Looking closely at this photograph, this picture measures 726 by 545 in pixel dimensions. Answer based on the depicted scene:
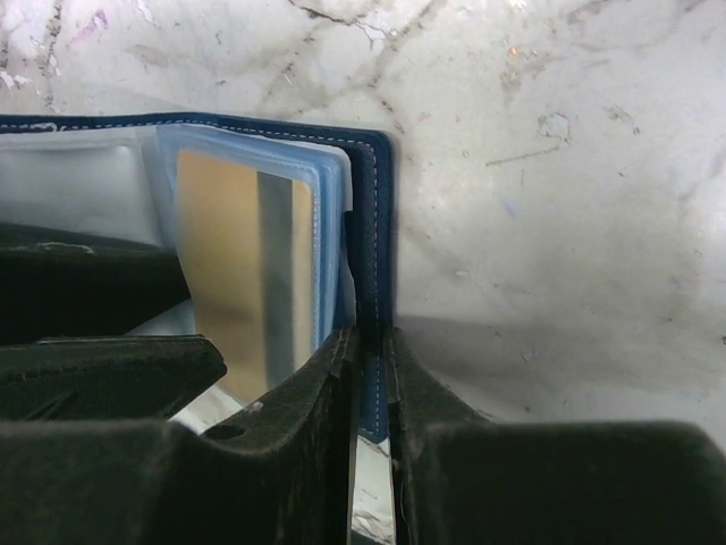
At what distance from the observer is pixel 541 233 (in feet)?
0.377

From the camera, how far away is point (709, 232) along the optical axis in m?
0.096

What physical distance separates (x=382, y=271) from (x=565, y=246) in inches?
1.99

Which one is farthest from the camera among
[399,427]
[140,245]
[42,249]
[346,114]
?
[140,245]

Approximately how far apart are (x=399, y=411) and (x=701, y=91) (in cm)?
8.2

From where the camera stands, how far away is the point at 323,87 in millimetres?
130

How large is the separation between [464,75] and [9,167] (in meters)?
0.150

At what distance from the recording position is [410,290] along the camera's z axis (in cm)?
14.1

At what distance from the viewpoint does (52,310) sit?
0.527ft

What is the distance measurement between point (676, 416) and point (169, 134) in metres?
0.162

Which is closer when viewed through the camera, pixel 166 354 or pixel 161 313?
pixel 166 354

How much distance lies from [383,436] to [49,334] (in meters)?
0.115

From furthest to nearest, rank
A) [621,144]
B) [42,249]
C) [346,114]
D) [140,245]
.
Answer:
[140,245] → [42,249] → [346,114] → [621,144]

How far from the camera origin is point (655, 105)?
9.3 centimetres

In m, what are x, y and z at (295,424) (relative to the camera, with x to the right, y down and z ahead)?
(-0.011, 0.024, 0.079)

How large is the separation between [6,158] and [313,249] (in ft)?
0.364

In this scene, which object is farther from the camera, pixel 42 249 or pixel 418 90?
pixel 42 249

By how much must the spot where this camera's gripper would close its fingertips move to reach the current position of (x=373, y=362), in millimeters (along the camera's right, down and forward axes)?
(1, 8, 5)

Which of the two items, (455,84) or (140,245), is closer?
(455,84)

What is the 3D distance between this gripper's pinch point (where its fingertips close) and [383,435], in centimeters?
4.1

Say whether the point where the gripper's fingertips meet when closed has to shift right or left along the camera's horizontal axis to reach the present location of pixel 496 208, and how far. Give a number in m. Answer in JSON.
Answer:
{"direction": "right", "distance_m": 0.030}

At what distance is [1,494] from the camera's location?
0.106ft

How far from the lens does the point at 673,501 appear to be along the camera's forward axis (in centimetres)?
2.9

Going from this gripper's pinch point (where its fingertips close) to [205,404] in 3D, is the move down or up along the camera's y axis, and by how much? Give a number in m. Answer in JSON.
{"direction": "down", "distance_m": 0.039}

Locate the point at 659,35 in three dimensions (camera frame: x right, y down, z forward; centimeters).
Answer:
(5.6, -4.4, 8.9)

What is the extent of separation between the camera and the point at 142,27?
15.5 cm

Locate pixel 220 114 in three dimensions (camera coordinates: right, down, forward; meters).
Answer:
(-0.043, -0.048, 0.152)
